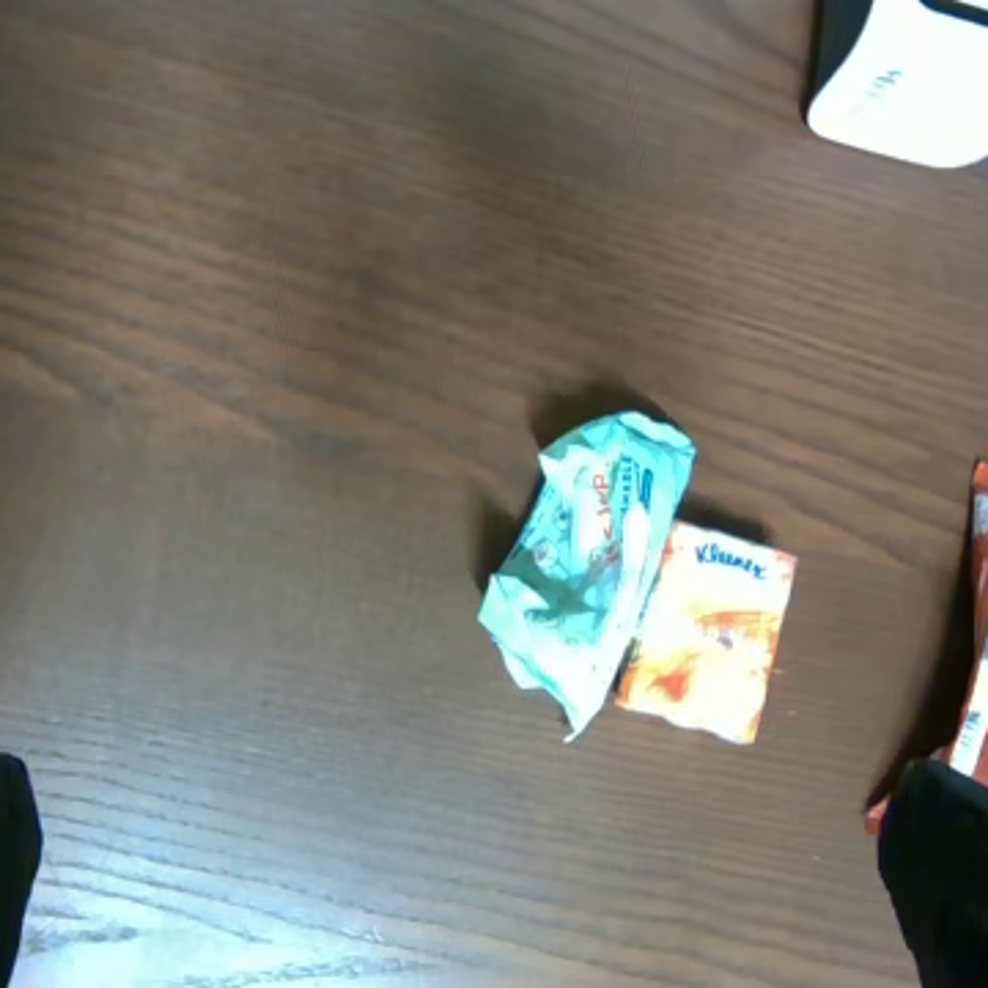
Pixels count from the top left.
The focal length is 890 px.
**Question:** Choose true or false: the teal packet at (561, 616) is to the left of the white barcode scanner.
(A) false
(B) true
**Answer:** B

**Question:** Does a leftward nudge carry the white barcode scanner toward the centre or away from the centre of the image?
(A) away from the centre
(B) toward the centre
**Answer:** B

